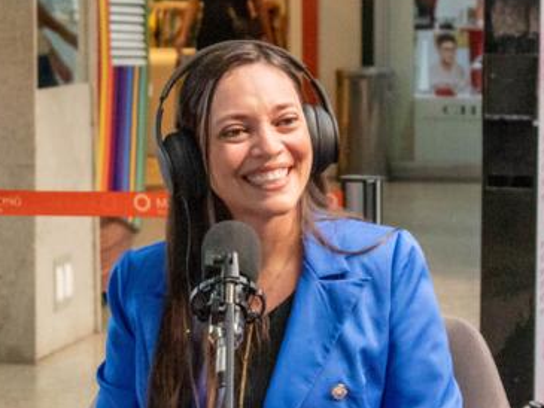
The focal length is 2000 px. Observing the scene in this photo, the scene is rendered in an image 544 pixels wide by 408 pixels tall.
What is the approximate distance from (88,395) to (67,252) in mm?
905

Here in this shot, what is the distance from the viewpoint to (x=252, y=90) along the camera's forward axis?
3083 mm

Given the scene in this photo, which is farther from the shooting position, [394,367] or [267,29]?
[267,29]

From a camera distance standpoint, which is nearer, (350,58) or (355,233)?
(355,233)

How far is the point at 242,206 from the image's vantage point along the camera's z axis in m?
3.08

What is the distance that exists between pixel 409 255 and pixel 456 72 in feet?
35.1

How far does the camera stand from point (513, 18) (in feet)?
18.4

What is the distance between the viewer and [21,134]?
6.97m

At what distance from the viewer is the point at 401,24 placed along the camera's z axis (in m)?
13.6

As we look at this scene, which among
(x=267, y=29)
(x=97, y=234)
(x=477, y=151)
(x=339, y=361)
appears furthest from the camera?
(x=477, y=151)

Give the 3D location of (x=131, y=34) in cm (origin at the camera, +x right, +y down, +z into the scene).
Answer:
(-54, -66, 782)

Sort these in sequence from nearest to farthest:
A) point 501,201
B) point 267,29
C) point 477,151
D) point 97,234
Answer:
point 501,201, point 97,234, point 267,29, point 477,151

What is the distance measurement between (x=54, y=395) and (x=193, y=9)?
16.8 feet

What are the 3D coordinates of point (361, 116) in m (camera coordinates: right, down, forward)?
(0.58, -0.57, 13.10)

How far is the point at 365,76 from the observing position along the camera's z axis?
13111 mm

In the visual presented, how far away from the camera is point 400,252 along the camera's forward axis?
3140mm

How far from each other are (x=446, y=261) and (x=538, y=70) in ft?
13.9

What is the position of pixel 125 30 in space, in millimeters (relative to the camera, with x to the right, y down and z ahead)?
(-562, -667, 7753)

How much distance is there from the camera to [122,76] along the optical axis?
7707 millimetres

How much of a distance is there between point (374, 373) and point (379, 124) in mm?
10296

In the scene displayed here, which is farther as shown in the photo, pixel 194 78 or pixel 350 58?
pixel 350 58

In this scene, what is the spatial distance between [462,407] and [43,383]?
3856mm

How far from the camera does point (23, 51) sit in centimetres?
697
